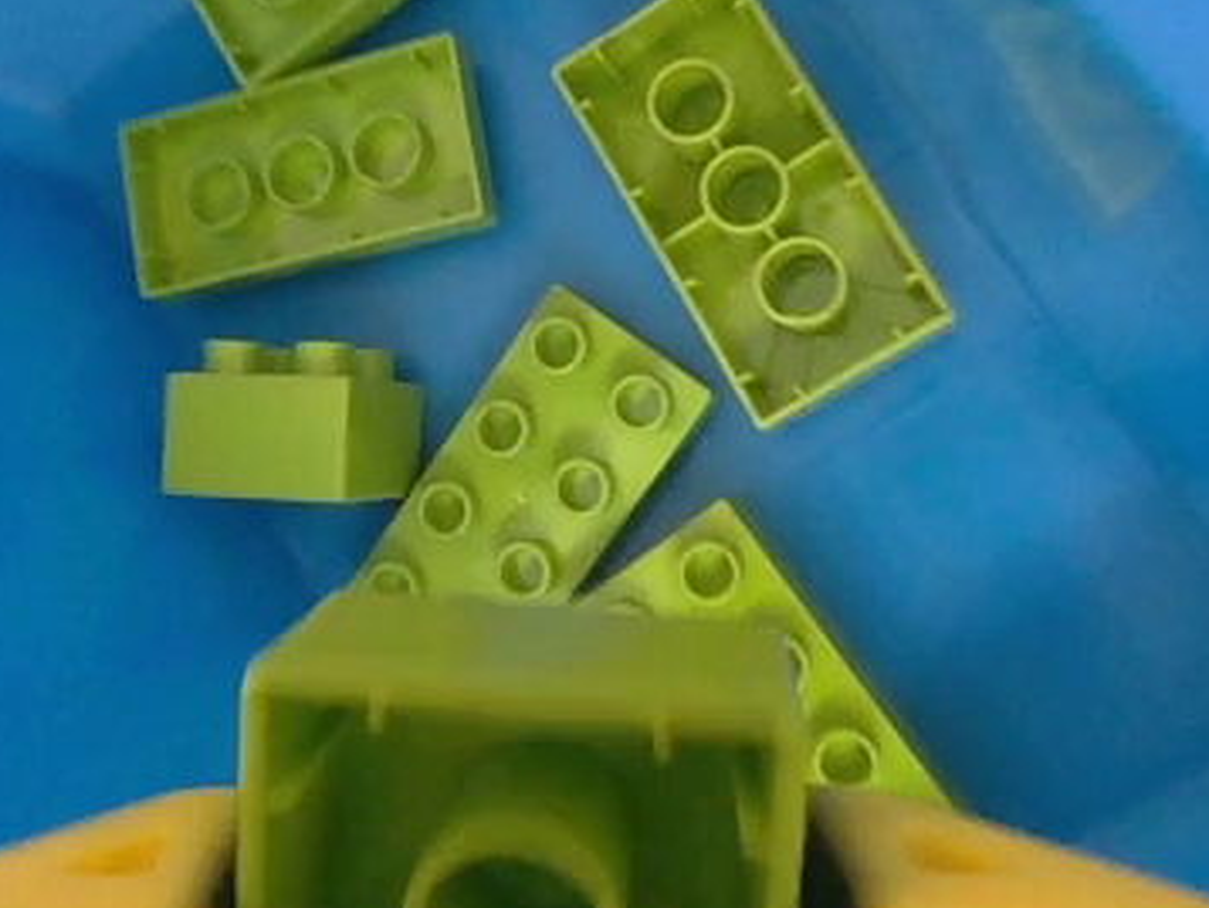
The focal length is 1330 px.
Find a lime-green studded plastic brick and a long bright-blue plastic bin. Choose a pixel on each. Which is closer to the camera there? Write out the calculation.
Lime-green studded plastic brick: at (523, 818), depth ≈ 7.7 cm
Long bright-blue plastic bin: at (1207, 550), depth ≈ 19.2 cm
Comparison: 7.7 < 19.2
Closer: lime-green studded plastic brick
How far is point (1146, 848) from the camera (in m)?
0.190
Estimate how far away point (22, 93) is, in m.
0.239
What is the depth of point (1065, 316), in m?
0.188
